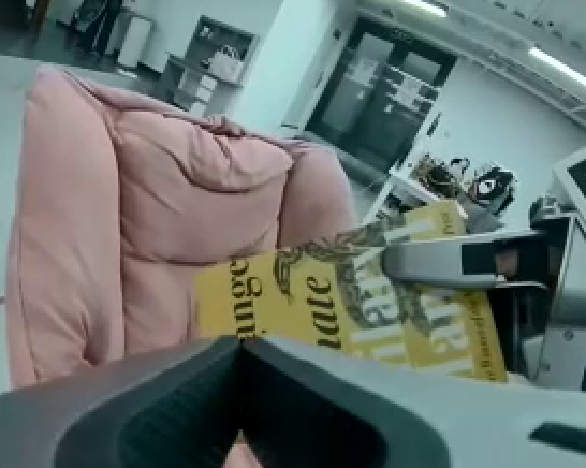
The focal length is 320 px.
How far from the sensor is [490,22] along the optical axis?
3.05m

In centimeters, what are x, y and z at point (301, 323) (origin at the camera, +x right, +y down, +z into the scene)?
(0.8, 7.0, 25.7)

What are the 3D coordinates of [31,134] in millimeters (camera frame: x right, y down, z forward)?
(-255, -92, 245)

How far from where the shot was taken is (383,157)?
16.329ft

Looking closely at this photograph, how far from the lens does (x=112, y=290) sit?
33.5 centimetres

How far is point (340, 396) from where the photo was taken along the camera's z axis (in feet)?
0.25

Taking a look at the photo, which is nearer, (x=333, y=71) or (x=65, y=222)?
(x=65, y=222)

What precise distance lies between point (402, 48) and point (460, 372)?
545.3cm

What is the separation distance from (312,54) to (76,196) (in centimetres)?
465.2

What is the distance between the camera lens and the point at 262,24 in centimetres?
314.5

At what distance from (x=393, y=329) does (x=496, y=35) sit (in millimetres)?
4917

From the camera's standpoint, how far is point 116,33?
132.89 inches

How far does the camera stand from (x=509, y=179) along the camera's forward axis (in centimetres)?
236.9

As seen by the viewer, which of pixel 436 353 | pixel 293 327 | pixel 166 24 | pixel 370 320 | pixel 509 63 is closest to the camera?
pixel 436 353

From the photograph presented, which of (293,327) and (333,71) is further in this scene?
(333,71)

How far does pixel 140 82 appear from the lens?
3223 millimetres

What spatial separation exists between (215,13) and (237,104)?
1.17m

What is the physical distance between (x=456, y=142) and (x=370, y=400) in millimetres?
5432

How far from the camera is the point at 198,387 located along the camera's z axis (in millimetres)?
85

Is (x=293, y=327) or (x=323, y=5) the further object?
(x=323, y=5)

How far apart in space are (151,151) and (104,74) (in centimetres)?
332.6

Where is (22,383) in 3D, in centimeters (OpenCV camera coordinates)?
(-21.5, 13.4, 20.6)

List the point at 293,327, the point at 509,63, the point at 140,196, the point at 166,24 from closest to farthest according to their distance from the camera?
1. the point at 293,327
2. the point at 140,196
3. the point at 166,24
4. the point at 509,63
